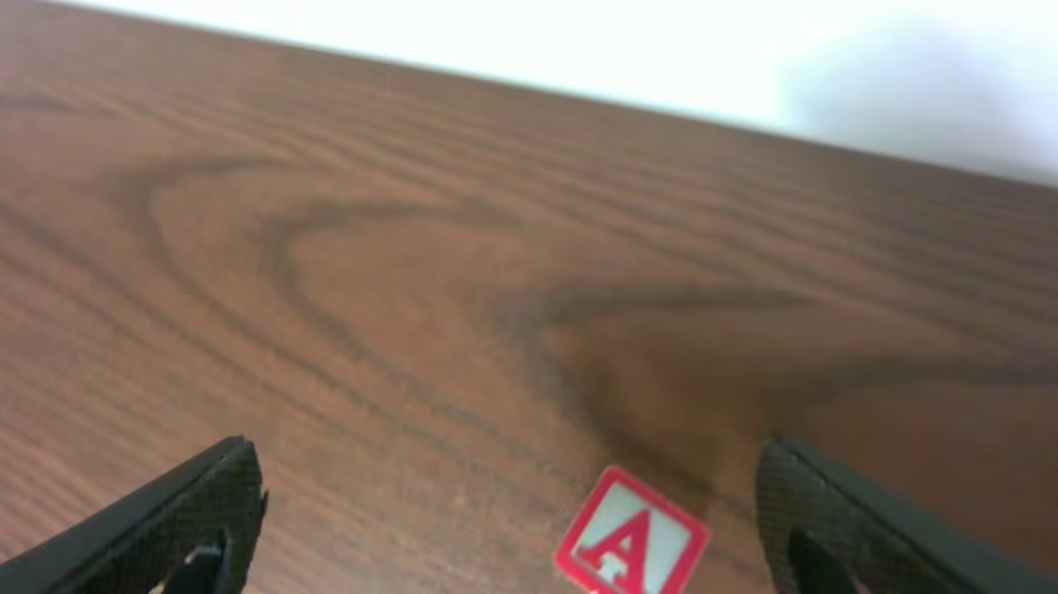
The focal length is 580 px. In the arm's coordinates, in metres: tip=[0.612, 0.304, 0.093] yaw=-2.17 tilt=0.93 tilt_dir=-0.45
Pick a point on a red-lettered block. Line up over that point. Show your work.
Red-lettered block: pixel (634, 543)
Where the gripper would land: (559, 526)
Error right in the image ~ 0.021 m
Error up in the image ~ -0.006 m
Image right, in the arm's axes = (cos(yaw), sin(yaw)) = (cos(-2.17), sin(-2.17)) = (-0.564, -0.826)
Image up, in the arm's axes = (-sin(yaw), cos(yaw)) = (0.826, -0.564)
Move = error right * image right + error up * image up = 0.021 * (-0.564, -0.826) + (-0.006) * (0.826, -0.564) = (-0.017, -0.014) m
Target = tip + move = (0.612, 0.304) + (-0.017, -0.014) = (0.595, 0.290) m
Distance to move = sqrt((-0.017)**2 + (-0.014)**2) = 0.022 m
Already lined up (within 0.02 m)? 0.022 >= 0.02, so no
